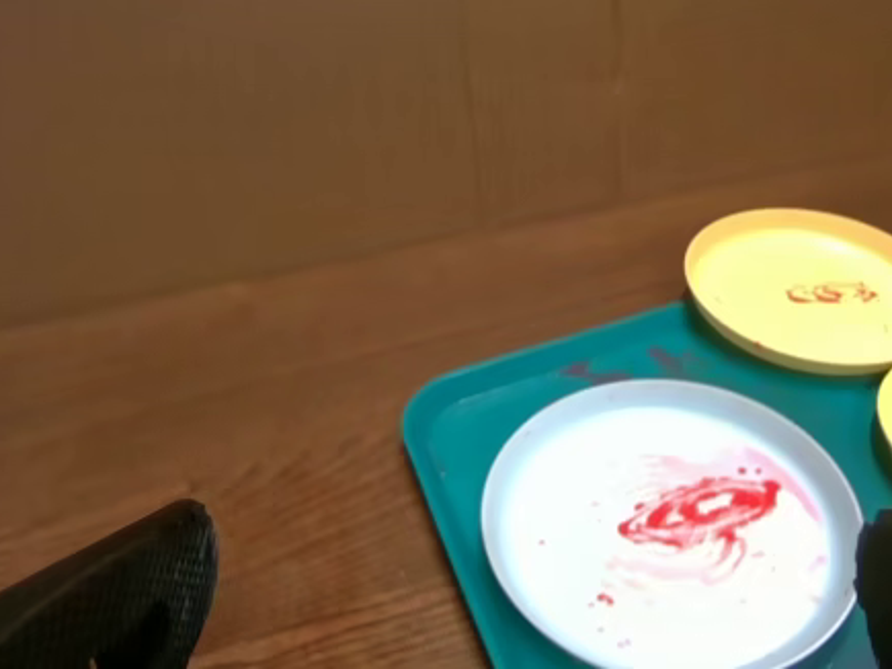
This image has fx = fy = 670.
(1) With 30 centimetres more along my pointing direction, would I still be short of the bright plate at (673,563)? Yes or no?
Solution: No.
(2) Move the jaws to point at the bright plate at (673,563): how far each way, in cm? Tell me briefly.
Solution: About 6.7 centimetres to the right and 18.5 centimetres down.
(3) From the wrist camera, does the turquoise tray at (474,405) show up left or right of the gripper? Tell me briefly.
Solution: Going by the photo, left.
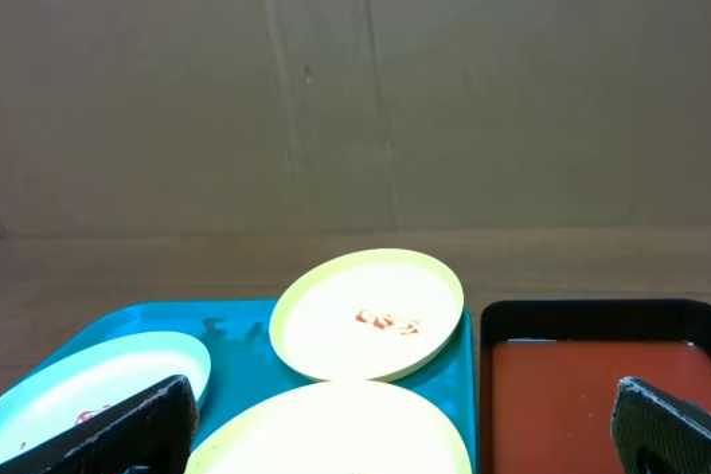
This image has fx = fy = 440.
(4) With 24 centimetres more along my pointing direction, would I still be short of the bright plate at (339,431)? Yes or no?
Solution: No.
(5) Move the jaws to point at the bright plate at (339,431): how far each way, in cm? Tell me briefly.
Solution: About 4.6 centimetres to the left and 18.2 centimetres down.
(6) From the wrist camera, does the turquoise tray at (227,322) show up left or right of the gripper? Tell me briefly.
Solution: Going by the photo, left.
